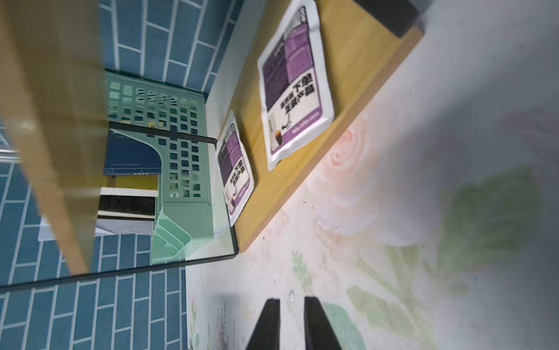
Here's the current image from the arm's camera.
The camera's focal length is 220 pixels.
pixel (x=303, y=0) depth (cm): 18.4
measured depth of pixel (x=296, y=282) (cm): 21.2
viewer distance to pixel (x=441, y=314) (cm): 11.1
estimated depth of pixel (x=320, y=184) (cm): 19.0
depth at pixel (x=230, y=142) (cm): 32.5
